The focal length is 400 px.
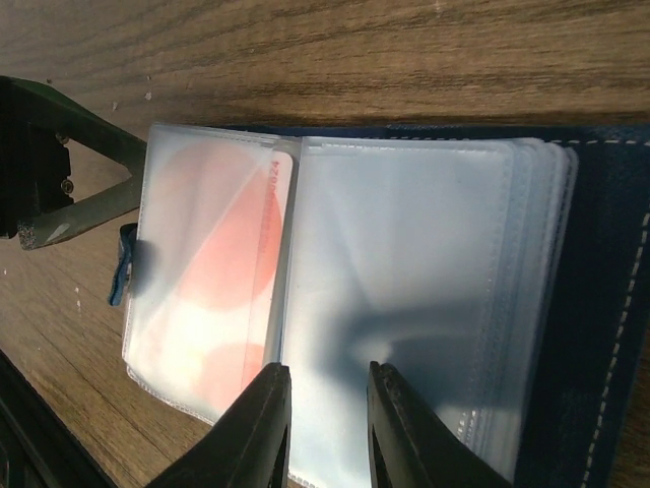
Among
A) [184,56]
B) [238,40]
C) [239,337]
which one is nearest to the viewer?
[239,337]

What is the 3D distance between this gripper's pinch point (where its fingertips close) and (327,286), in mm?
24

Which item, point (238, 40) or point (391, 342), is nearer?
point (391, 342)

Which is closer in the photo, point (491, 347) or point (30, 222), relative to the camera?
point (491, 347)

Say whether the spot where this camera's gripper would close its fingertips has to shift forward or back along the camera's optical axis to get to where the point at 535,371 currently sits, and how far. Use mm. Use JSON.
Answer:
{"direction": "back", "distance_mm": 19}

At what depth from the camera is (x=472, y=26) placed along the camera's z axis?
92mm

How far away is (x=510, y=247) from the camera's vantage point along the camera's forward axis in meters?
0.074

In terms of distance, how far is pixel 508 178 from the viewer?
0.073 metres

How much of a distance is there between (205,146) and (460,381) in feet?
0.313

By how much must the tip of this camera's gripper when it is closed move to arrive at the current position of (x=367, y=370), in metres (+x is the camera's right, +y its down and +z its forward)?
(0.009, -0.004, 0.001)

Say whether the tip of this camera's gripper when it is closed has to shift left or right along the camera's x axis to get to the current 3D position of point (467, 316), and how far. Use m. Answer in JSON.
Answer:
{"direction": "right", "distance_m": 0.028}

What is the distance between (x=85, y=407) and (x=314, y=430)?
0.622 feet

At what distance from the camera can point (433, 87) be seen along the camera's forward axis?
0.098 metres

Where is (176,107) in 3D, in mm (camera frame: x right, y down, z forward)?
(-62, -57, 166)

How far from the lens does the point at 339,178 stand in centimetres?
9.8

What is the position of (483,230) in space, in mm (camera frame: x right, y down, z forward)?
(31, -3, 77)

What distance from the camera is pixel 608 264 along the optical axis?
0.235 feet

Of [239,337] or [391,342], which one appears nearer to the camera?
[391,342]

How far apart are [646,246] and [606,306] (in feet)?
0.041

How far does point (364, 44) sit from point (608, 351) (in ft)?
0.307

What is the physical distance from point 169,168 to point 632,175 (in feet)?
0.400

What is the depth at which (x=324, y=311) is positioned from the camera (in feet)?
0.334

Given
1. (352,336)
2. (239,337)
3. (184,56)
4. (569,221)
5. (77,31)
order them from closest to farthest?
(569,221), (352,336), (239,337), (184,56), (77,31)

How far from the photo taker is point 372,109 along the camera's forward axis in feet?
0.356

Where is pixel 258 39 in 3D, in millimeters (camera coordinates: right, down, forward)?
(-22, -70, 135)

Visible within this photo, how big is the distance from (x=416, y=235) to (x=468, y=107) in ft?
0.112

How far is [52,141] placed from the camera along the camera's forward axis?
0.156 m
